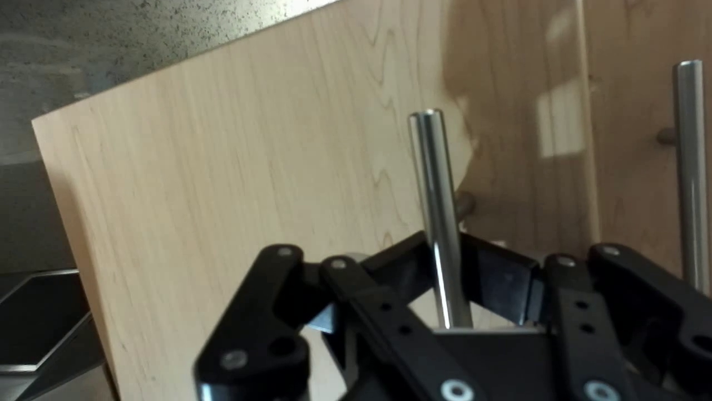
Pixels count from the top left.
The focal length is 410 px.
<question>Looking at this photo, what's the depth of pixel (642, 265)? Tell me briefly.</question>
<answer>Looking through the camera, pixel (642, 265) is about 118 millimeters away.</answer>
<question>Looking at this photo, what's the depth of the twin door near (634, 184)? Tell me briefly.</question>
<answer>Looking through the camera, the twin door near (634, 184) is about 237 millimeters away.</answer>
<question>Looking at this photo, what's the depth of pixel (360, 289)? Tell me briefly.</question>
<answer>Looking through the camera, pixel (360, 289) is about 111 millimeters away.</answer>
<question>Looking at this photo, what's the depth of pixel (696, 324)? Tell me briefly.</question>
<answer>Looking through the camera, pixel (696, 324) is about 96 millimeters away.</answer>
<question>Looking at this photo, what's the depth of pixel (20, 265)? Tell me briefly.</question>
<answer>Looking through the camera, pixel (20, 265) is about 837 millimeters away.</answer>
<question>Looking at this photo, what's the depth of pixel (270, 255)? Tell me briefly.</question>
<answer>Looking through the camera, pixel (270, 255) is about 126 millimeters away.</answer>
